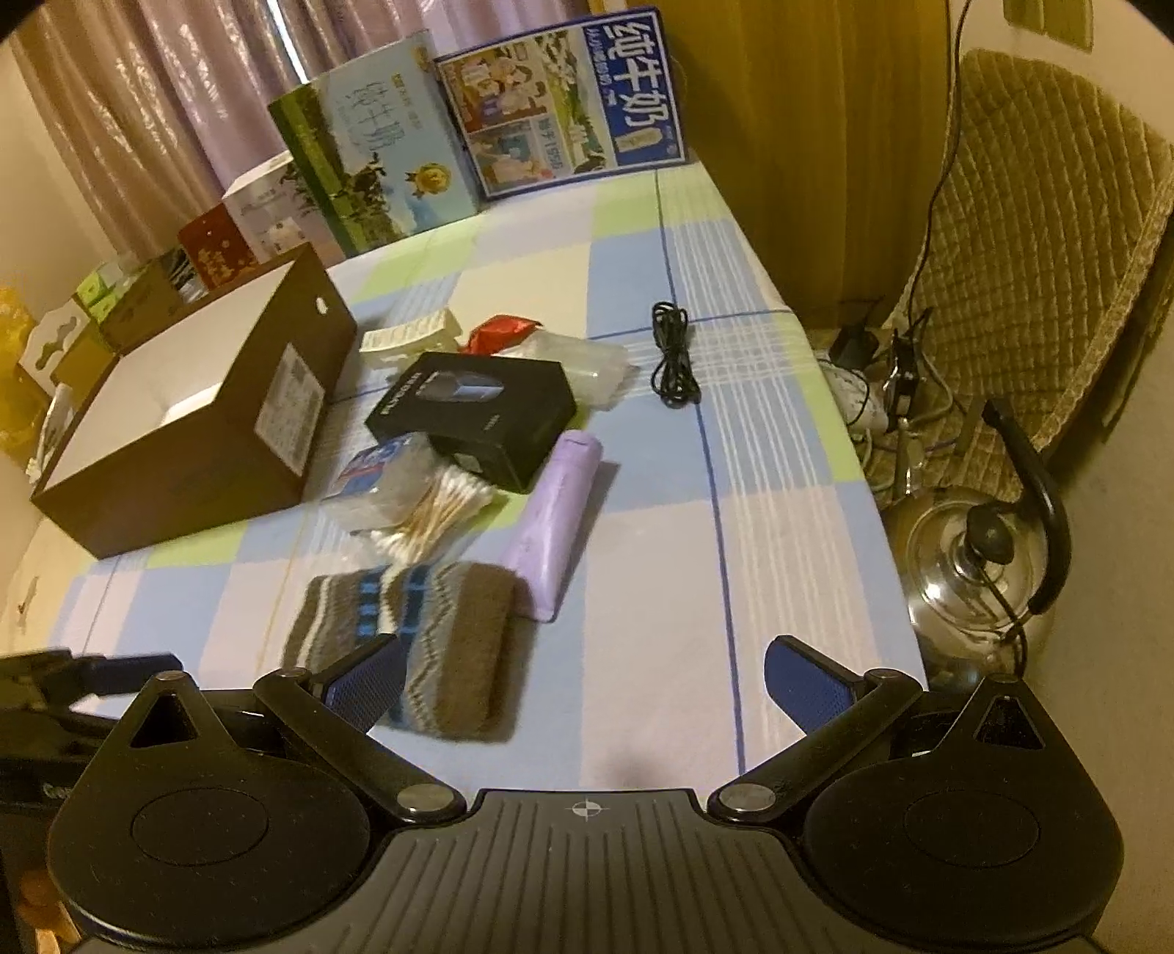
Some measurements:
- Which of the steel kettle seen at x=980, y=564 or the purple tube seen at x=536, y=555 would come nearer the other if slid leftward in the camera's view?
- the steel kettle
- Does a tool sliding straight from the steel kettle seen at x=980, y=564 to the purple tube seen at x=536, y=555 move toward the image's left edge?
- yes
